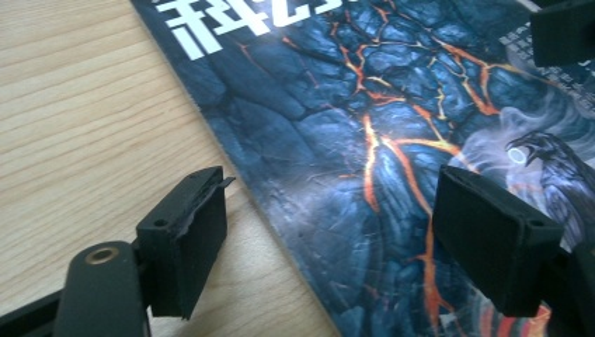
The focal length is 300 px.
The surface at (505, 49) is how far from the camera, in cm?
15 centimeters
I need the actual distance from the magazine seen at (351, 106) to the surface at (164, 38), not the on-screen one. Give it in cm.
9 centimeters
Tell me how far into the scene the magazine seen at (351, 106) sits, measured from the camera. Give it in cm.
12 centimeters
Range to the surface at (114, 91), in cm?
13 centimeters
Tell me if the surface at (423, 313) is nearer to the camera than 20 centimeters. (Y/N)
Y
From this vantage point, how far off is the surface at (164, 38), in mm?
132 millimeters
